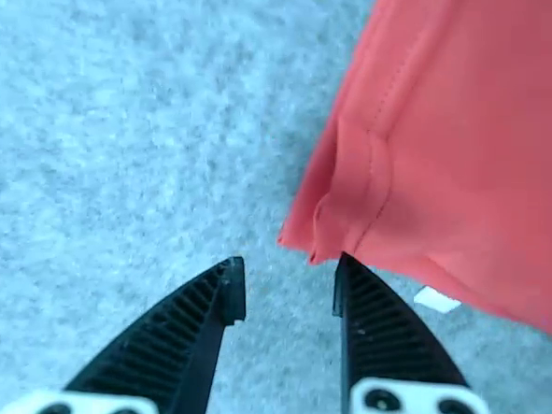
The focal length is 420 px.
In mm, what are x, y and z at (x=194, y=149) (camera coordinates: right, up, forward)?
(-27, 19, 140)

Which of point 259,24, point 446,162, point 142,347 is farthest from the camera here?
point 446,162

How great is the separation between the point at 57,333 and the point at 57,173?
8.1 cm

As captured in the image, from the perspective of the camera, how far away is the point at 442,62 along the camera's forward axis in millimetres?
128

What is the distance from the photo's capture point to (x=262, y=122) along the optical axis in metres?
0.14

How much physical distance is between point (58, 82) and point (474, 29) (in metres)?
0.12

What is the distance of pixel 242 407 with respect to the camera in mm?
215

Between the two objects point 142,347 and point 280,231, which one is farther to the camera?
point 280,231

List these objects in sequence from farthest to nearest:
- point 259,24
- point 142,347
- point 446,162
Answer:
1. point 446,162
2. point 259,24
3. point 142,347

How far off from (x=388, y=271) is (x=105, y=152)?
4.48 inches

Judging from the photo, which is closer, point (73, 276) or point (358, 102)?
point (358, 102)

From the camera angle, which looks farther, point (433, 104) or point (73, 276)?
point (73, 276)

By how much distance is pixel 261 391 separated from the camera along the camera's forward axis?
0.21m

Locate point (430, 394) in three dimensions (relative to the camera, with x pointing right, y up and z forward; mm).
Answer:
(27, -33, 77)

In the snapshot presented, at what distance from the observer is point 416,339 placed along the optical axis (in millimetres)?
93

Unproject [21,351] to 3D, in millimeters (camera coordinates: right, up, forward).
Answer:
(-115, -65, 189)

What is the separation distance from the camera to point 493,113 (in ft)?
0.45

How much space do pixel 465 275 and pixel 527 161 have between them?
5.0 centimetres

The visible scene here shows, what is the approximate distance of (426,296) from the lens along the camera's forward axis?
0.18 m

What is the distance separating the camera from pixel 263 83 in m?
0.13

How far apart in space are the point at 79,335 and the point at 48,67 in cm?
11.6

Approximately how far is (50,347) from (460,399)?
0.18m

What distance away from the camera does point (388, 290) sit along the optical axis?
0.11 metres
